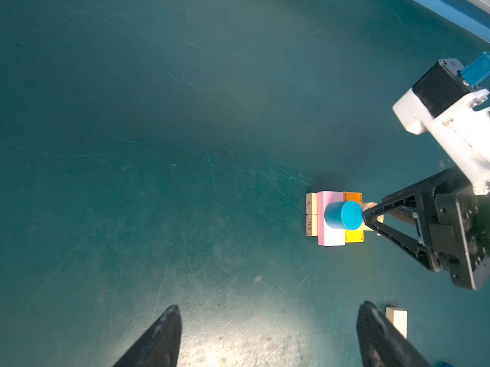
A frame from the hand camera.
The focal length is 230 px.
How far is the tan base bars at column 311, row 214 laterally from where the fingertips are?
right by 2.1 inches
Teleop check — nudging the hand 4 inches forward, would it still be short of the tan base bars at column 311, row 214? (yes/no)
yes
